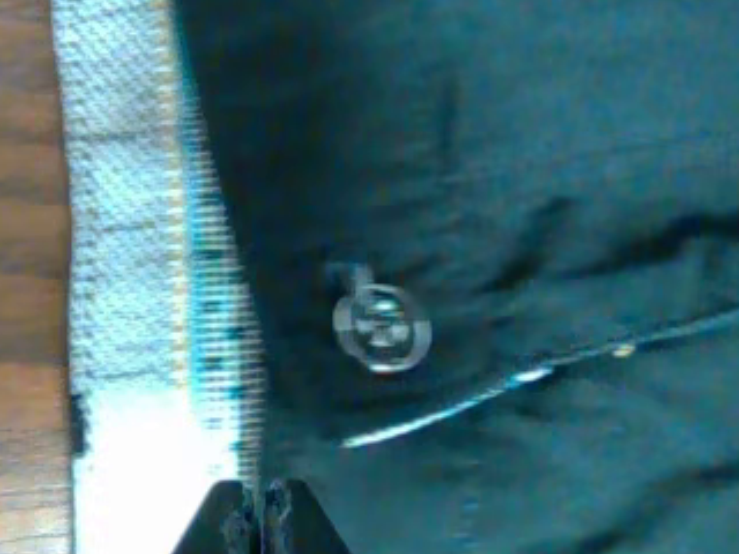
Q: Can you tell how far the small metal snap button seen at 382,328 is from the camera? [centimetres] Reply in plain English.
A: The camera is separated from the small metal snap button seen at 382,328 by 13.2 centimetres.
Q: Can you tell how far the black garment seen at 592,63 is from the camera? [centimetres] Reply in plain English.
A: The camera is separated from the black garment seen at 592,63 by 14.4 centimetres.
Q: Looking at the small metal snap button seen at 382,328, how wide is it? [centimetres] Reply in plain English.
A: To fit around the small metal snap button seen at 382,328, the fingers should spread 1.8 centimetres.
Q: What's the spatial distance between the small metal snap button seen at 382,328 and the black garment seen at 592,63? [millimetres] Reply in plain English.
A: The vector from the small metal snap button seen at 382,328 to the black garment seen at 592,63 has a length of 67 millimetres.
